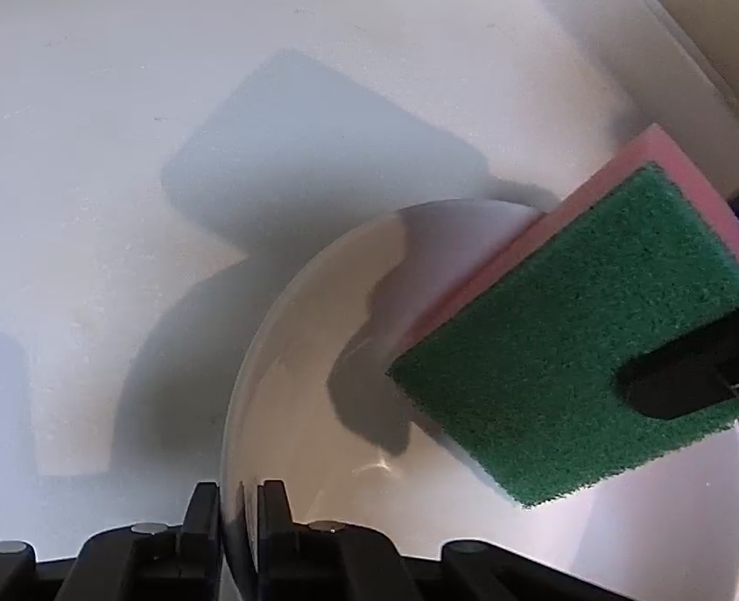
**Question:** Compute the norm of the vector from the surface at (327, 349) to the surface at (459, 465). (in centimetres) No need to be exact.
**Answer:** 7cm

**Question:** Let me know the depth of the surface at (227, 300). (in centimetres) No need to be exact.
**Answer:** 22cm

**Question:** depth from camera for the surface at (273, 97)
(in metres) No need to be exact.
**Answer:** 0.26m

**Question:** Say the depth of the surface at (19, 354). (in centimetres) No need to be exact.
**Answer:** 19cm

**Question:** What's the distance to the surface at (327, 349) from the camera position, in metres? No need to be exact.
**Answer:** 0.18m

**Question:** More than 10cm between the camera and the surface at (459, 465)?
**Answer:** yep

